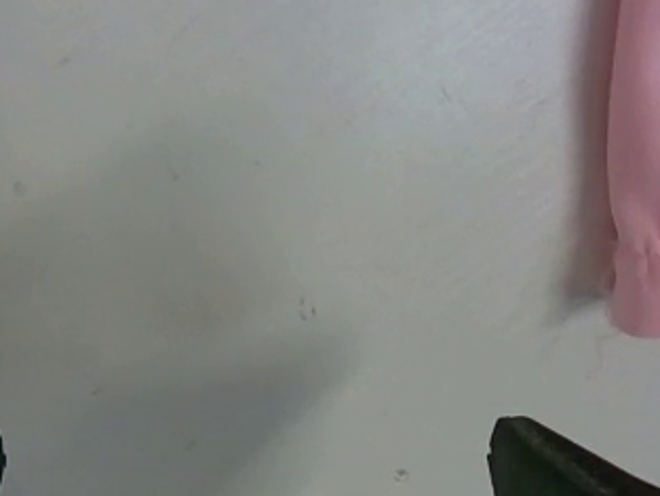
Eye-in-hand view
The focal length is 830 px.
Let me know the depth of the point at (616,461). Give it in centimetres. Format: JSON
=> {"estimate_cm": 24.4}
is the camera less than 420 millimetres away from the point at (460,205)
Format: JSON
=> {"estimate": true}
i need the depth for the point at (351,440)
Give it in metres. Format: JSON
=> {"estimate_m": 0.203}
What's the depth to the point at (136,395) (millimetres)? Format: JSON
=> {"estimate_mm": 176}
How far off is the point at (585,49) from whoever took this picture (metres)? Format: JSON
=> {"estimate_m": 0.180}
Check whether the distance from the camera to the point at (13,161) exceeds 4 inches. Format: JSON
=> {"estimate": true}
